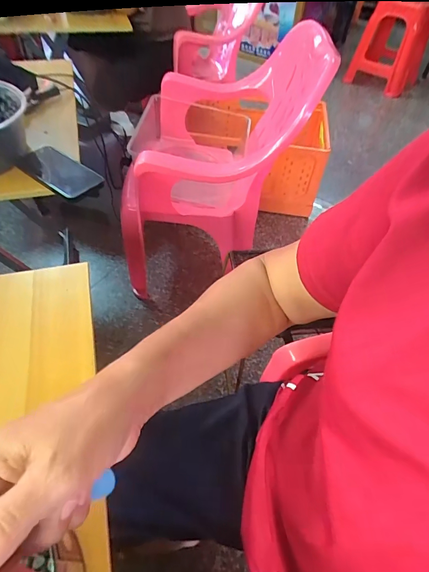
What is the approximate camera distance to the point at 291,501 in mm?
312

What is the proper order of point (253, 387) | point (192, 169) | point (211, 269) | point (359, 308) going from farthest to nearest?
point (211, 269), point (192, 169), point (253, 387), point (359, 308)

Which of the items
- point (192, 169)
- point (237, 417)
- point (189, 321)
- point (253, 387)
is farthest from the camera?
point (192, 169)

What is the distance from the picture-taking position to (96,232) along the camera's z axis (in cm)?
129.7

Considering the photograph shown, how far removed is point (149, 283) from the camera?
120.4cm

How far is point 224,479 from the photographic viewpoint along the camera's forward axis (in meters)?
0.46

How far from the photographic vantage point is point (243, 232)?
106.3 cm

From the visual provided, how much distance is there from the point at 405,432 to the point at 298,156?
3.569 ft

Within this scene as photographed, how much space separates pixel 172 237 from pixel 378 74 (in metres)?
1.65

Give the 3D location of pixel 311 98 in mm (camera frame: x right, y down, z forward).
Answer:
(183, -353, 669)

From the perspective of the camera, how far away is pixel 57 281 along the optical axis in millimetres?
495

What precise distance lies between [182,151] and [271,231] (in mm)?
433

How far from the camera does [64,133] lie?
0.77 metres

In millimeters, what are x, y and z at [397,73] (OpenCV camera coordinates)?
(944, -1098, 1836)

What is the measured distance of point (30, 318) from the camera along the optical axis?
469 mm

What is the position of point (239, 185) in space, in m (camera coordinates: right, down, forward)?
(0.065, -0.264, 0.940)

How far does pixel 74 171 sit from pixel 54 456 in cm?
57.8

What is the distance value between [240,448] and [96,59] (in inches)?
70.90

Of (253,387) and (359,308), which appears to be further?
(253,387)

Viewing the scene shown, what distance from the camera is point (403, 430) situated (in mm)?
201

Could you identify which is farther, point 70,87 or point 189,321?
point 70,87

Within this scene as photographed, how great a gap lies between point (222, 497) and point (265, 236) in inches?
39.12

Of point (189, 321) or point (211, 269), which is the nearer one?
point (189, 321)
